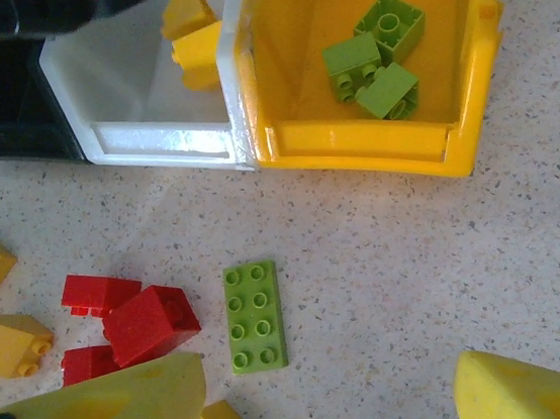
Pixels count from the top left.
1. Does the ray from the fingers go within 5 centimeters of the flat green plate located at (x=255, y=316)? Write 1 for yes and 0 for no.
0
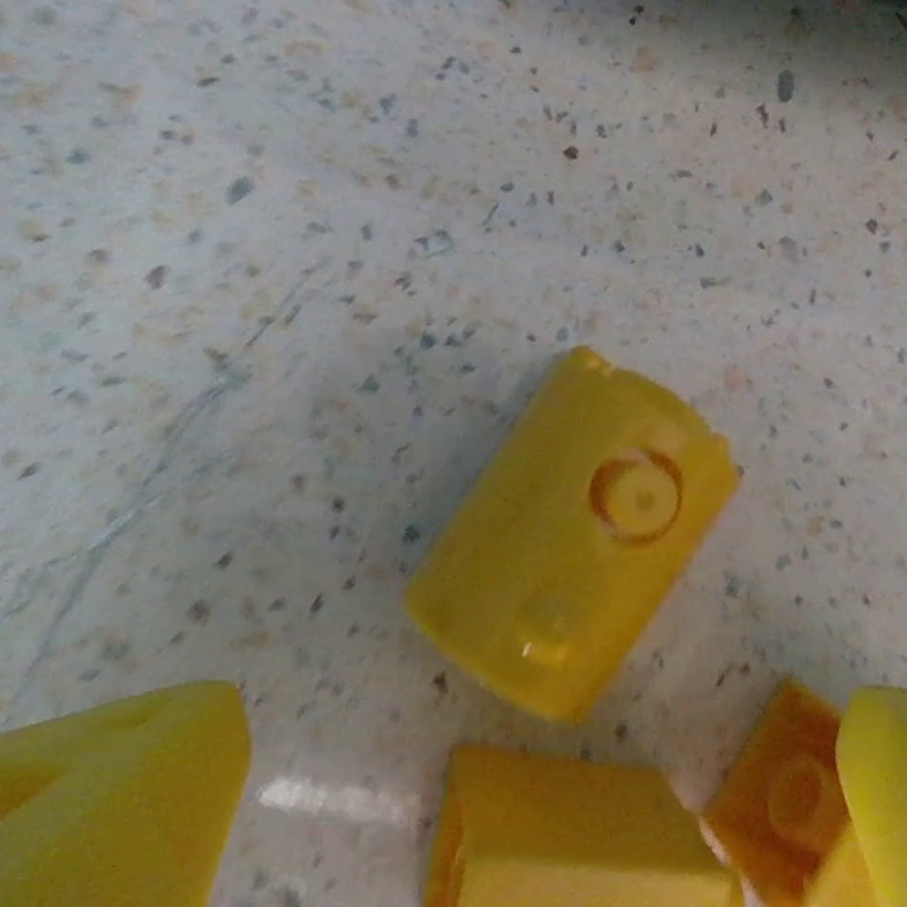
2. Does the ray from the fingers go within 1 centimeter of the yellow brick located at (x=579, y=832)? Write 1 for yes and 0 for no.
0
